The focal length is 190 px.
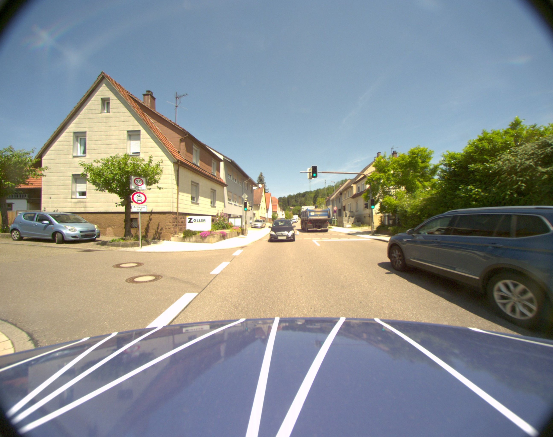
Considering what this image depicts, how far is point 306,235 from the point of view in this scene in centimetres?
1883

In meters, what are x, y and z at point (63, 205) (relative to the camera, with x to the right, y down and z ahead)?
(-13.72, -0.99, 12.42)

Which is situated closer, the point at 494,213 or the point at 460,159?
the point at 494,213

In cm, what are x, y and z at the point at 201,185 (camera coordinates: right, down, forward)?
(-607, -281, 1553)

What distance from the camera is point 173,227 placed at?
39.6 ft

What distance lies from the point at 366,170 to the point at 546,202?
31.5m

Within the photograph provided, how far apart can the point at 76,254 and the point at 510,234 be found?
12.9 m

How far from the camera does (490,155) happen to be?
7226 mm

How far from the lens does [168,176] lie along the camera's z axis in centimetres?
1175

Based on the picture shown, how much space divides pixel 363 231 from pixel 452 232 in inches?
768

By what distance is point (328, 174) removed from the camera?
1692 cm

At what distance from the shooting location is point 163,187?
33.0 ft

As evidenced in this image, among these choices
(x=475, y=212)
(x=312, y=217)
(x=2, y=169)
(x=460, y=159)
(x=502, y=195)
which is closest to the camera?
(x=502, y=195)

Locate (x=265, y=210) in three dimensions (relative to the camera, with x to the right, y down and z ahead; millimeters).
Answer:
(-3090, -2472, 48508)

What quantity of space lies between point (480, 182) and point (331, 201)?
4847 centimetres

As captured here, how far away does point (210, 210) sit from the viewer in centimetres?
1710

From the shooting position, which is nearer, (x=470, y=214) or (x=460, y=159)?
(x=470, y=214)

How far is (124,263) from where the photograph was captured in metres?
6.83

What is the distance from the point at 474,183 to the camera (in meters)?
8.04

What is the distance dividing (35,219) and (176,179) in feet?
21.3

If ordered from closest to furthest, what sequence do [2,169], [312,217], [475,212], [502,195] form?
1. [502,195]
2. [475,212]
3. [2,169]
4. [312,217]

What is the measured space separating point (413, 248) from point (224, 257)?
6969 millimetres

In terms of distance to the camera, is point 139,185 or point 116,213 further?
point 116,213
